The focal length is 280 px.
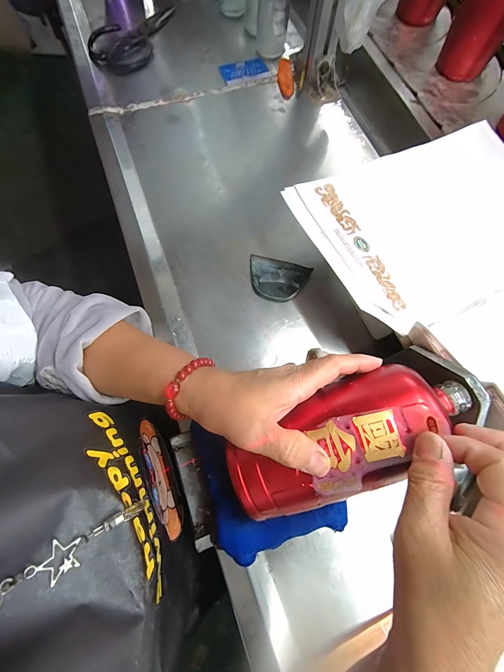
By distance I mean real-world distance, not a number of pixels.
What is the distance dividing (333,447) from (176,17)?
796 mm

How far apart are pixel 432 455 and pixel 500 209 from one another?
0.374 metres

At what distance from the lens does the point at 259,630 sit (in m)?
0.266

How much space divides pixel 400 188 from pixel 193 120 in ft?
1.163

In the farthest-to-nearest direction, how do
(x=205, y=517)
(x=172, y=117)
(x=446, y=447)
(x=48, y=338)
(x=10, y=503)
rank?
(x=172, y=117), (x=205, y=517), (x=48, y=338), (x=446, y=447), (x=10, y=503)

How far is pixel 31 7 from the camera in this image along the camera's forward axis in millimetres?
875

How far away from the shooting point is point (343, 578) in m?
0.282

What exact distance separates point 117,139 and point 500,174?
0.552 m

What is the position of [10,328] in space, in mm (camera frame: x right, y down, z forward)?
(-198, -6, 233)

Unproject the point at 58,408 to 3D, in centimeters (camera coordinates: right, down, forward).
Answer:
(-15.1, 5.6, 22.1)

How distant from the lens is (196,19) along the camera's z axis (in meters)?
0.610

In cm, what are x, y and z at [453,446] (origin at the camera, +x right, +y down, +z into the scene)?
(12.3, 6.7, 17.3)

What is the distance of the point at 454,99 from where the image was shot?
474 mm

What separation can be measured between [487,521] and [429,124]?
55.7cm

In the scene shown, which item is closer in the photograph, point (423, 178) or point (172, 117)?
point (423, 178)

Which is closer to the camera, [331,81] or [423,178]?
[423,178]

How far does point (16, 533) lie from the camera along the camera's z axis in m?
0.146

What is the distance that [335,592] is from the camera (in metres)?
0.279

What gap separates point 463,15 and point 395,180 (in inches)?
13.10

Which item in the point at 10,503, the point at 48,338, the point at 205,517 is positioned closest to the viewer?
the point at 10,503

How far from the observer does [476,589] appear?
0.129m

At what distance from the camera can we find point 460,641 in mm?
128

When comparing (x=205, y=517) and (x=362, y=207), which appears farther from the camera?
(x=362, y=207)
